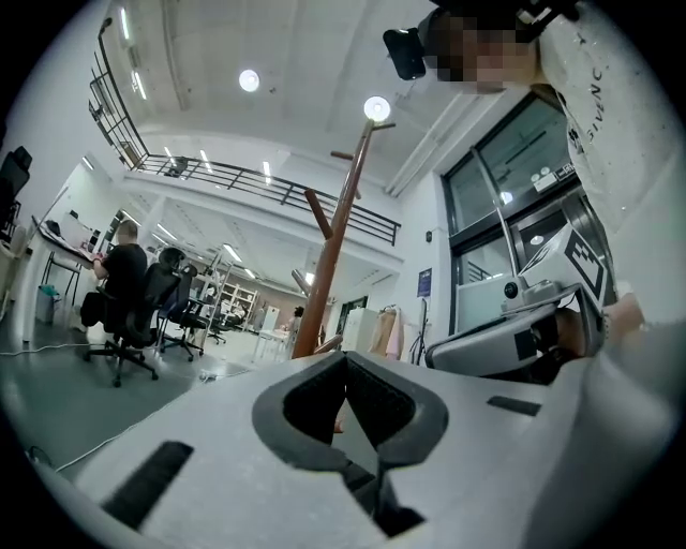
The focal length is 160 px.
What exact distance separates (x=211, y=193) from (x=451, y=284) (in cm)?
464.8

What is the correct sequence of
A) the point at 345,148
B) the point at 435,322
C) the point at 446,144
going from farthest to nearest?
the point at 345,148 → the point at 446,144 → the point at 435,322

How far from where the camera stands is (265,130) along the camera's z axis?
3.281m

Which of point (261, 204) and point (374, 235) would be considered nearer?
point (261, 204)

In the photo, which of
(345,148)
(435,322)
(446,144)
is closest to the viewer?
(435,322)

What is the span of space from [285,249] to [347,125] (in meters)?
3.455

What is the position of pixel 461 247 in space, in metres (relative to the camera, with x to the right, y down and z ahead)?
(1.936, -0.428, 2.303)

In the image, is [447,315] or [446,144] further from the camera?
[446,144]

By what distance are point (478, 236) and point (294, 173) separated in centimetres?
415.3

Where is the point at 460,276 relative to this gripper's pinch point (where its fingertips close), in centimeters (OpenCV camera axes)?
(186.3, -0.6, 215.9)

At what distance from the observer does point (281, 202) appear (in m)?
3.188

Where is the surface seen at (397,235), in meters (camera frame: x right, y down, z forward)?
(1.349, -0.954, 3.908)

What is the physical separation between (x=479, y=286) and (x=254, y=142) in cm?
617.7

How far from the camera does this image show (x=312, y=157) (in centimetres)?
386.9

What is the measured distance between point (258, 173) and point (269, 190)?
2.053 ft

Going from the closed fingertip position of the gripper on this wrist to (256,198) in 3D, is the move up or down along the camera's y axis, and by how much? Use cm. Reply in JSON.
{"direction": "up", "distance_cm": 150.7}

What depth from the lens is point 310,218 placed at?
9.753ft

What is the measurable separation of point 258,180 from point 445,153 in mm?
4093

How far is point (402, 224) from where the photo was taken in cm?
378.5

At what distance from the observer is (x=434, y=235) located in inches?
99.47

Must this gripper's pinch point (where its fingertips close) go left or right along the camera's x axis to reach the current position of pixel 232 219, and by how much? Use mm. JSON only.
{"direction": "left", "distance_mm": 2240}

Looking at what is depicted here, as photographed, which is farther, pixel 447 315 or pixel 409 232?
pixel 409 232

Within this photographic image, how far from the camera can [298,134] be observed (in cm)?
337.1

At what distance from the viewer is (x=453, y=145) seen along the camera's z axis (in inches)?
91.68

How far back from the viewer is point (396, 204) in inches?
165.12

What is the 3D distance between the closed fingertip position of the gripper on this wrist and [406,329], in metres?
2.442

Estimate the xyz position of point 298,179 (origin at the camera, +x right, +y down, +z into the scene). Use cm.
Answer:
(-110.4, -230.2, 358.1)
